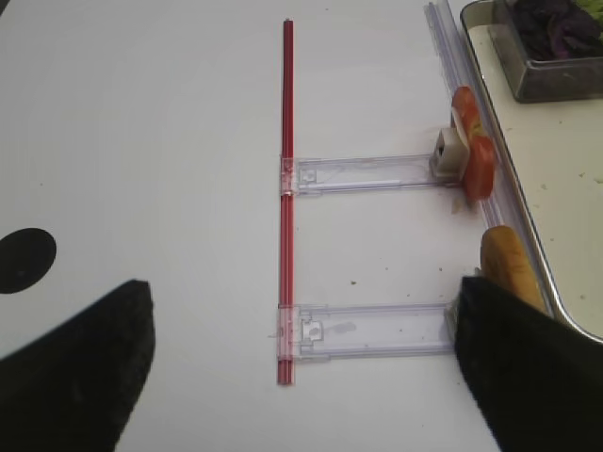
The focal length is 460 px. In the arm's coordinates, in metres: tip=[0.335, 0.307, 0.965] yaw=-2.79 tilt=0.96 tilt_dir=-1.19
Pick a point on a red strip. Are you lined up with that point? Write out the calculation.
Red strip: at (285, 297)
Going straight down, the gripper lands at: (315, 427)
Offset right in the image ≈ -0.019 m
Offset up in the image ≈ 0.085 m
Image right, in the arm's axes = (cos(yaw), sin(yaw)) = (cos(-2.79), sin(-2.79)) = (-0.939, -0.344)
Image up, in the arm's axes = (-sin(yaw), cos(yaw)) = (0.344, -0.939)
Move = offset right × image right + offset up × image up = -0.019 × (-0.939, -0.344) + 0.085 × (0.344, -0.939) = (0.047, -0.073) m
Goal = tip + move = (0.335, 0.307) + (0.047, -0.073) = (0.382, 0.234) m
Length of the move = √(0.047² + (-0.073)²) = 0.087 m
Lined up (within 0.02 m)? 0.087 ≥ 0.02, so no
